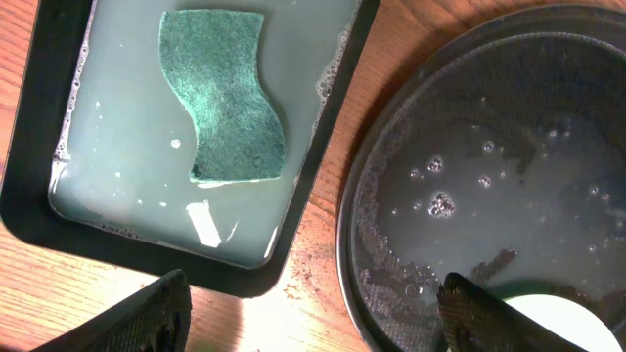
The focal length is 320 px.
Q: Can you estimate how far the surface at (20, 268) is from the surface at (219, 146) (centimeters)? Use a full sentence.
A: In the real scene, the surface at (219, 146) and the surface at (20, 268) are separated by 18.8 cm, point to point.
Q: What's the range from the camera to the surface at (20, 268) (centimeters)? Use a full sentence.
A: Relative to the camera, the surface at (20, 268) sits at a depth of 24.5 cm.
Q: Depth of the surface at (219, 146) from the viewer (centimeters)? Use a full sentence.
A: The range from the camera to the surface at (219, 146) is 22.8 cm.
Q: what depth is the surface at (110, 35) at
I need it in centimeters. Use a full sentence.
A: The surface at (110, 35) lies at roughly 21.9 cm from the camera.
Q: Determine whether the surface at (88, 81) is located at a distance greater than 10 cm from the camera. Reply YES or NO.
A: YES
Q: The surface at (89, 276): more than 10 cm from the lens or not? Reply YES or NO.
A: YES
